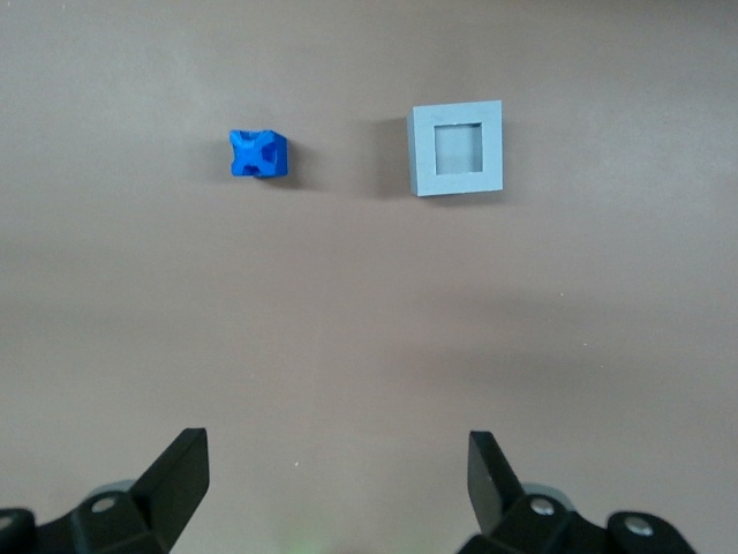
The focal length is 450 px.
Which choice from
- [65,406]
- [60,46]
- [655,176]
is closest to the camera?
[60,46]

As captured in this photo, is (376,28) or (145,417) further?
(145,417)

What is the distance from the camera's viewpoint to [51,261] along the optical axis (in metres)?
0.545

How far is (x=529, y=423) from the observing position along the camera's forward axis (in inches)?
24.02

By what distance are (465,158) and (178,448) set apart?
41.1 centimetres

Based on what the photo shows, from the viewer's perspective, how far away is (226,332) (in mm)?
572

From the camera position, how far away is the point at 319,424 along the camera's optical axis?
60.3 cm

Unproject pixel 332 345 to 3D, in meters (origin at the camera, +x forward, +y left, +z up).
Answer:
(0.580, 0.054, -0.089)

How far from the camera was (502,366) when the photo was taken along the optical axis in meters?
0.592

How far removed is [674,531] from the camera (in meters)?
0.090

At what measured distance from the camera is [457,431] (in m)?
0.610

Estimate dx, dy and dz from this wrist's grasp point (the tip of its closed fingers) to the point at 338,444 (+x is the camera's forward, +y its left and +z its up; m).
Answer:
(0.455, 0.040, -0.177)

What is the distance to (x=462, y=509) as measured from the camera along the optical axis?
0.638m

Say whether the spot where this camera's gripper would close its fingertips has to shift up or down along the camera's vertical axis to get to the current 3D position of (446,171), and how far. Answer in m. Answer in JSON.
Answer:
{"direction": "up", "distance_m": 0.165}

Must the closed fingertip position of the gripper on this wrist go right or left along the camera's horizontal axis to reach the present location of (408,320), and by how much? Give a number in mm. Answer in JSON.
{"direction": "right", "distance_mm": 54}

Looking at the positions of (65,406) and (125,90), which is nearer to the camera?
(125,90)

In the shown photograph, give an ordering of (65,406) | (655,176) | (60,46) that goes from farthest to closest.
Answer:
(65,406) → (655,176) → (60,46)

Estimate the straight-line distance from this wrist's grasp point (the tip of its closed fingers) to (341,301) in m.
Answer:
0.415

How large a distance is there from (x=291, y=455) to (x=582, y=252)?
47.4 cm

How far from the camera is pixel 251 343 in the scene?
0.576 metres

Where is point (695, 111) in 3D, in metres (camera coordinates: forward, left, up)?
(0.532, -0.389, 0.201)

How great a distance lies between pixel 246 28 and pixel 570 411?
0.632 m

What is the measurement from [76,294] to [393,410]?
434 mm

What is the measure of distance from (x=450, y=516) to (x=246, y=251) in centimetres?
47.4

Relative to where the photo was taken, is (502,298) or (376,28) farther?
(502,298)

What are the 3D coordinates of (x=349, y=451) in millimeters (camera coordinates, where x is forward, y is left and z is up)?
(613, 34, -241)

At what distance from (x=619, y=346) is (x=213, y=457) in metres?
0.571
